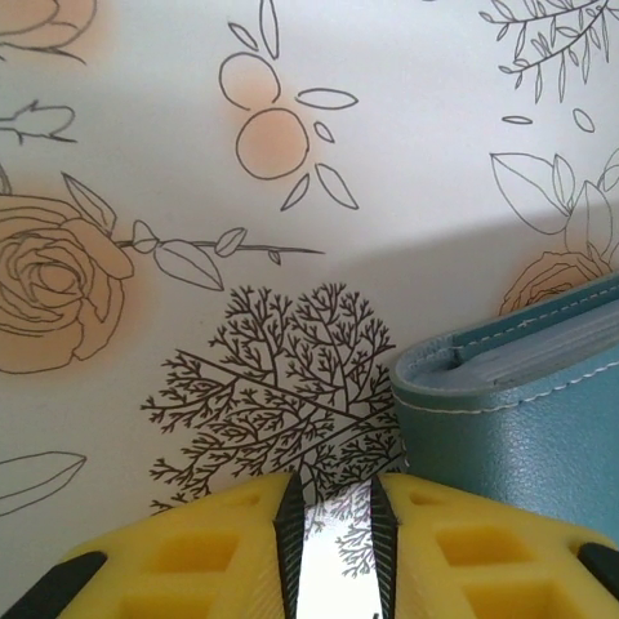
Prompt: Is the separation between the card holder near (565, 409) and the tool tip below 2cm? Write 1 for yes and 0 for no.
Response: 0

